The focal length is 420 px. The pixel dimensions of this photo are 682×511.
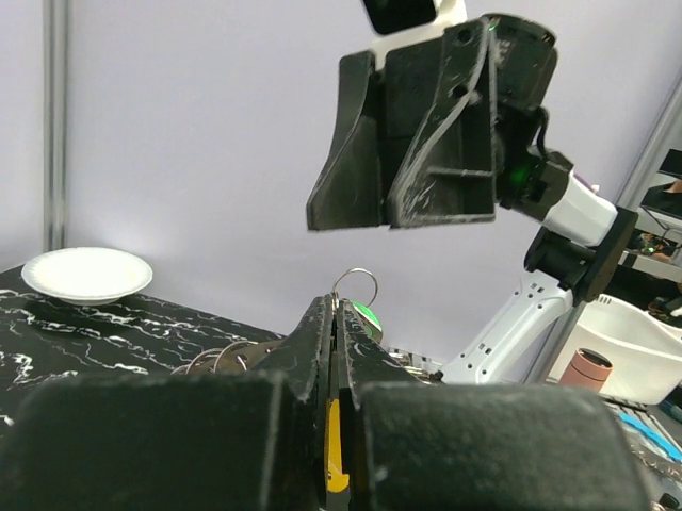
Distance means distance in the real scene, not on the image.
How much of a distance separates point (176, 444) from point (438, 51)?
23.8 centimetres

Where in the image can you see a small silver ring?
(354,281)

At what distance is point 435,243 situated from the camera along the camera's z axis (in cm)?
78.3

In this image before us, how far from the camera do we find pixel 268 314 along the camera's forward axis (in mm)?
868

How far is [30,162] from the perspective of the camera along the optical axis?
75.7cm

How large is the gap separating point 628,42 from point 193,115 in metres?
0.725

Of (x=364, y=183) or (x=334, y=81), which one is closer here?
(x=364, y=183)

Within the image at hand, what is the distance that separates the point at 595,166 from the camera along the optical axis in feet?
2.307

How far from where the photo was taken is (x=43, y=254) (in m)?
0.776

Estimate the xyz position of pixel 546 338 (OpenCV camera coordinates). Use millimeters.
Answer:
(404, 156, 820)

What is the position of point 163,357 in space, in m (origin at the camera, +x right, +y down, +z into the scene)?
(-0.288, 0.158, 0.665)

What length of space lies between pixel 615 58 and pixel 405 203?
69.1cm

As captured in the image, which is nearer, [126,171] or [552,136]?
[552,136]

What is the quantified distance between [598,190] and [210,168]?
69.7 cm

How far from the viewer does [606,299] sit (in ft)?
3.587

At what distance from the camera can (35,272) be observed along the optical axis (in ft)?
2.391

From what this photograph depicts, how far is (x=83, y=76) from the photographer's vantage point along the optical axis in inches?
29.43

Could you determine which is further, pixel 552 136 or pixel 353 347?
pixel 552 136
